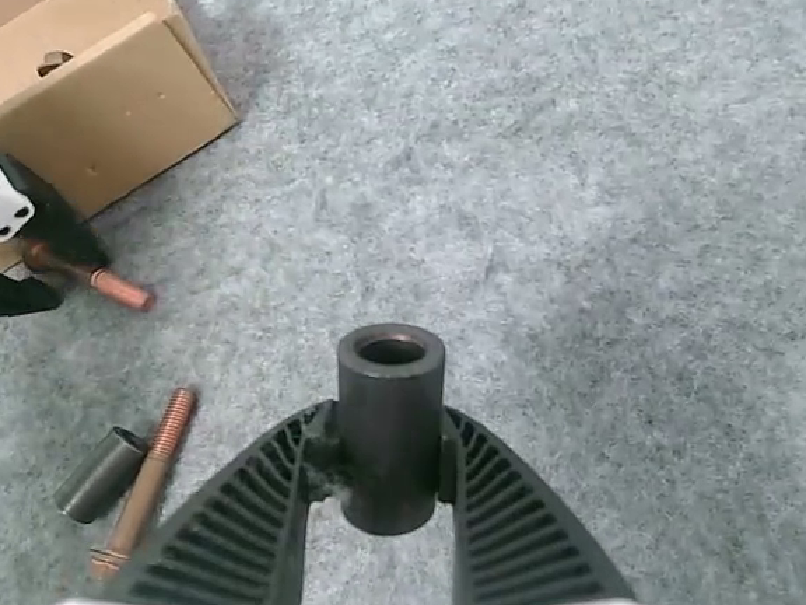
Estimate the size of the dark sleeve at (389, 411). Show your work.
Actual size ≈ 4.2 cm
Endpoints: (387, 535), (392, 324)
Size in pixels = √((392 - 387)² + (535 - 324)²) = 211 px
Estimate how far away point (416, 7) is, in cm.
32.0
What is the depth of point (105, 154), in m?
0.293
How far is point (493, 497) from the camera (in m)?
0.103
